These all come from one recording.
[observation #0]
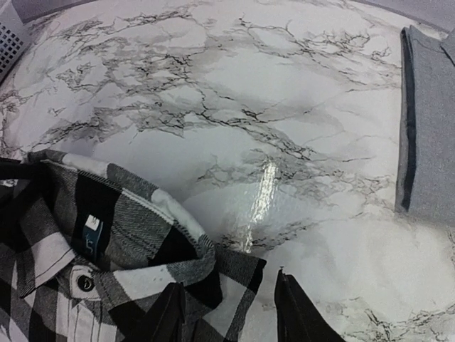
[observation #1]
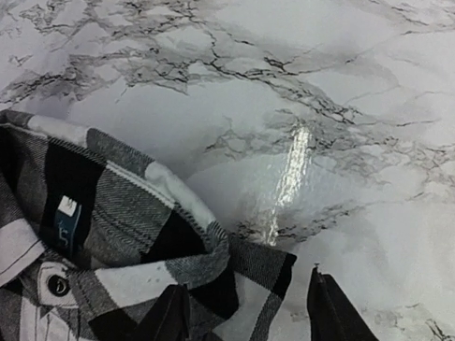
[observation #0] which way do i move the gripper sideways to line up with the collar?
left
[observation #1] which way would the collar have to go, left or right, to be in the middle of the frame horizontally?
right
